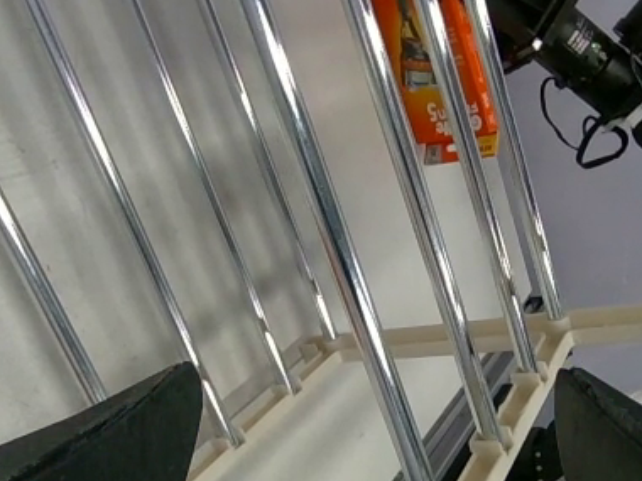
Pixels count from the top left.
Rotate the picture so its right edge becomes the top. Is the shelf bar near x=58, y=56 now above or below the metal rail near x=448, y=78? -> Below.
If you rotated the image a full 360 degrees, which side of the shelf bar near x=58, y=56 would the metal rail near x=448, y=78 be on, left or right? -> Right.
